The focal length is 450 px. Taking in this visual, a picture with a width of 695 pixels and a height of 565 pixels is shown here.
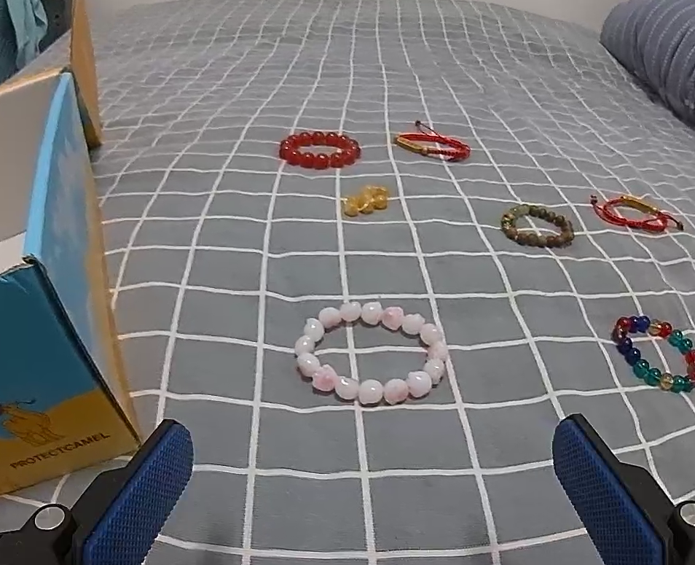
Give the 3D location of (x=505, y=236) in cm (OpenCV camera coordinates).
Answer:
(11.4, -3.4, 30.8)

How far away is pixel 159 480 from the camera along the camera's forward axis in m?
0.09

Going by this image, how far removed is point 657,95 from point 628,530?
1078 mm

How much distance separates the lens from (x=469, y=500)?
16.7cm

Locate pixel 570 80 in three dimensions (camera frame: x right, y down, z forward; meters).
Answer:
(0.440, -0.411, 0.753)

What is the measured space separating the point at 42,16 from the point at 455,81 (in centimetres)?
108.4

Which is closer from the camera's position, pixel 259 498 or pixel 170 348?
pixel 259 498

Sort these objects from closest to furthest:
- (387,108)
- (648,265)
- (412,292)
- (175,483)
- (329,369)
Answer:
(175,483) < (329,369) < (412,292) < (648,265) < (387,108)

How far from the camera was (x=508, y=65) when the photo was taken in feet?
2.56

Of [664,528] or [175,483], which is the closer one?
[664,528]

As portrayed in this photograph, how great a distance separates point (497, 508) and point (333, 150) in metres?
0.36

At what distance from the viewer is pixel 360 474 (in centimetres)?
17.9

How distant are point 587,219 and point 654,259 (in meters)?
0.07

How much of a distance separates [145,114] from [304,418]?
48.8cm

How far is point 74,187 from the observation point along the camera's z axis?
8.08 inches

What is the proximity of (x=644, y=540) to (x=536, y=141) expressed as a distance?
0.50 metres

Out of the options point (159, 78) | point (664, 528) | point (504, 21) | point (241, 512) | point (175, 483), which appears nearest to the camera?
point (664, 528)

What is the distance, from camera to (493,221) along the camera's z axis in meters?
0.32

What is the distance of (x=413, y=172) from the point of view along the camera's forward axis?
1.261ft

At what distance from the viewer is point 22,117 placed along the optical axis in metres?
0.25

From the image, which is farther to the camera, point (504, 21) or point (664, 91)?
point (504, 21)

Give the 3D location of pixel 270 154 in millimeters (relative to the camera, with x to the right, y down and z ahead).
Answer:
(-72, -119, 404)

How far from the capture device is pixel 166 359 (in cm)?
22.3
